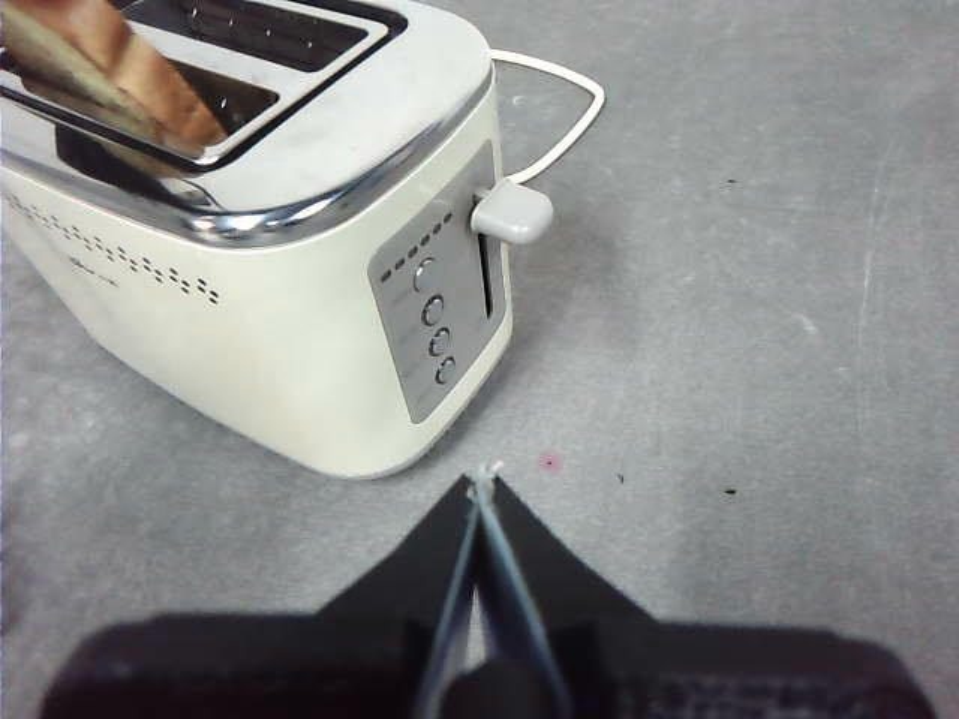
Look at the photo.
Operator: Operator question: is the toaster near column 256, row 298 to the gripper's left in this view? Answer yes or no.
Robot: Yes.
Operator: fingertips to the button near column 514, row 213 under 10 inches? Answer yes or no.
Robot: Yes.
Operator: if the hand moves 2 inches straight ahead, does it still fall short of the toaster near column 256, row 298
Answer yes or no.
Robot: Yes.
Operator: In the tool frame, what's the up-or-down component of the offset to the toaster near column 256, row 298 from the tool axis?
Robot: Up by 0.3 inches.
